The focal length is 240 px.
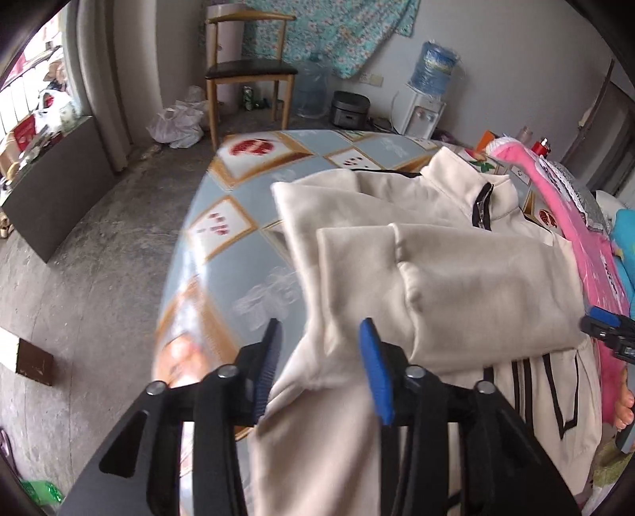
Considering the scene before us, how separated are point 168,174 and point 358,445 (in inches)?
46.08

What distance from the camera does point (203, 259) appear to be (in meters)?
0.201

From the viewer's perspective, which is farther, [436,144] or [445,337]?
[436,144]

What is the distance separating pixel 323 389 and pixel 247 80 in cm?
109.7

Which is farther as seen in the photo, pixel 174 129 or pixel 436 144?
pixel 174 129

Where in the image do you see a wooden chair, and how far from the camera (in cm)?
(246,72), 73.3 cm

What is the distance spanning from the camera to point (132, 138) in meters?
0.953

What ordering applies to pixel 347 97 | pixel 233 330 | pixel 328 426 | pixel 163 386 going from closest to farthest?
1. pixel 163 386
2. pixel 328 426
3. pixel 233 330
4. pixel 347 97

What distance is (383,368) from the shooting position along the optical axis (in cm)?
8.0

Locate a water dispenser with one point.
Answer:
[429,91]

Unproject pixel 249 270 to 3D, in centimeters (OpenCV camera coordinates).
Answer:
(-5.6, 0.3, 19.4)

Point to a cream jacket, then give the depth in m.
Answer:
(457, 278), 0.192 m

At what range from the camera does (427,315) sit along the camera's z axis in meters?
0.168

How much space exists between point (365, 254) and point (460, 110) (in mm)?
1968

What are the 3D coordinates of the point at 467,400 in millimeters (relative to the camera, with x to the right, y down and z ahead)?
(50, 44, 61)

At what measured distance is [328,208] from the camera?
0.215 m

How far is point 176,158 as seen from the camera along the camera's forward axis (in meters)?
0.957

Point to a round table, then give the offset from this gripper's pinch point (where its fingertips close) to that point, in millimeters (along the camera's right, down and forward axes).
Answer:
[238,246], offset (-69, -52, 76)

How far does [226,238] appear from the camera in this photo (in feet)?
0.693

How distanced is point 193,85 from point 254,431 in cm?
161.0

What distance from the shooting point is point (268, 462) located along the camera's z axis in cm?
11.2
